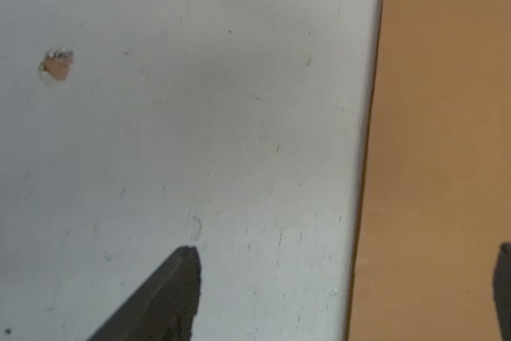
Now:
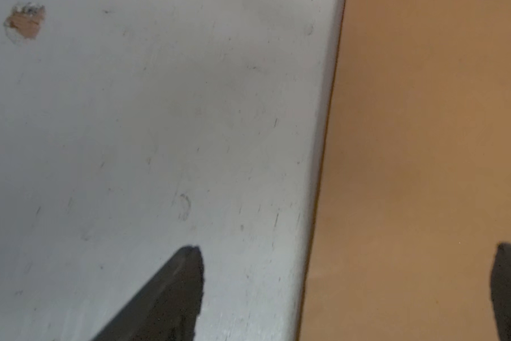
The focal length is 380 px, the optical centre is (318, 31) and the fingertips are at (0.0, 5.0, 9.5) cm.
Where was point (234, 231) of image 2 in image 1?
[242, 250]
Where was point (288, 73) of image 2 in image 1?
[290, 102]
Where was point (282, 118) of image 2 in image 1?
[286, 143]
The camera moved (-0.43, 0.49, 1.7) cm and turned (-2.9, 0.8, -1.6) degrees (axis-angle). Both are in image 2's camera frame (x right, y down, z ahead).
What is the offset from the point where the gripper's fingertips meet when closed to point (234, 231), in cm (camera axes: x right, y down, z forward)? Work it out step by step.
In image 1: (242, 250)
Lens distortion: small
With the camera's turn undone = (242, 250) rotated by (2.9, -0.8, 1.6) degrees = (233, 223)
Disparity in y = 223 - 231 = -8 px, too small to triangulate
Depth ≈ 14.4 cm
Right of the camera ≈ -3.2 cm
Down from the camera ≈ 7.1 cm
Offset = (right, down, depth) - fingertips = (-3.2, 7.1, 14.4) - (0.0, 5.0, 9.5) = (-3.2, 2.1, 4.9) cm
Would the fingertips close on that exact spot? no
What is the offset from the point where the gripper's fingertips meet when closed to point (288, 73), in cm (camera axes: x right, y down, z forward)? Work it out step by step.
In image 1: (290, 102)
Lens distortion: small
With the camera's turn undone = (290, 102) rotated by (2.9, -0.8, 1.6) degrees = (283, 81)
Disparity in y = 81 - 73 = 8 px, too small to triangulate
Depth ≈ 16.3 cm
Right of the camera = (x - centre x) * depth / focal length = (288 - 318) * 16.3 / 380 = -1.3 cm
Down from the camera = (y - centre y) * depth / focal length = (73 - 31) * 16.3 / 380 = 1.8 cm
Offset = (right, down, depth) - fingertips = (-1.3, 1.8, 16.3) - (0.0, 5.0, 9.5) = (-1.3, -3.2, 6.8) cm
Would the fingertips close on that exact spot? no
